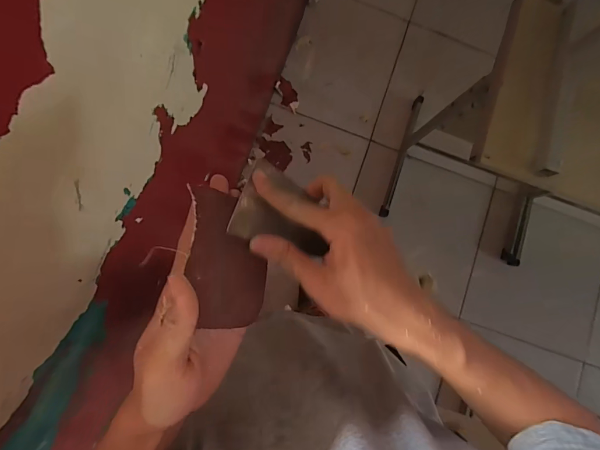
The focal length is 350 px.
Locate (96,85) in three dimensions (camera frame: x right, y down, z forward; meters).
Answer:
(-0.191, -0.130, 0.333)

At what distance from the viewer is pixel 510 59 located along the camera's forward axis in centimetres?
87.8

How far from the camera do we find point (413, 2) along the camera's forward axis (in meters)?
1.724

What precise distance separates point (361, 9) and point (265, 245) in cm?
181.7

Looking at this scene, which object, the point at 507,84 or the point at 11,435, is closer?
the point at 11,435

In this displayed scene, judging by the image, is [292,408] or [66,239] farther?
[66,239]

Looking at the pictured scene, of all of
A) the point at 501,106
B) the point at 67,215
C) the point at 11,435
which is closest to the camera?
the point at 67,215

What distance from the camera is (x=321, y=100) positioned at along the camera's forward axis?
158.9 cm

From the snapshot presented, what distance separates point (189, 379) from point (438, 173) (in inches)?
59.61

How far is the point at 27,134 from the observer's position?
27.6 centimetres

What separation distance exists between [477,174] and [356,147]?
0.538 meters

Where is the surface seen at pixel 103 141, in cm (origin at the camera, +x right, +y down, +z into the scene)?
(-21.3, -9.1, 38.6)

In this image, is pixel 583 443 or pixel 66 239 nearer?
pixel 583 443

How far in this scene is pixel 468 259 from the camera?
157.3 cm

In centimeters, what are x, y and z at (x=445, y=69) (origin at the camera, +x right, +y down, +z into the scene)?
(67.0, -71.6, 162.9)

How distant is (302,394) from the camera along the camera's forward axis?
0.324 meters

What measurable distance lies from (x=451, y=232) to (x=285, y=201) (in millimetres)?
1475

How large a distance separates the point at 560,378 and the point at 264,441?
159.3 centimetres

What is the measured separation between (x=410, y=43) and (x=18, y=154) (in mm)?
1803

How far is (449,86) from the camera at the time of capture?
157.8 cm

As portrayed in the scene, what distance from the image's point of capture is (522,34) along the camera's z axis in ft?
2.855

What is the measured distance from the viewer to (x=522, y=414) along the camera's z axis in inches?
10.71

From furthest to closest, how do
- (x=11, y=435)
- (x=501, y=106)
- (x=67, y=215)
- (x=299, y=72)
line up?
(x=299, y=72) > (x=501, y=106) > (x=11, y=435) > (x=67, y=215)
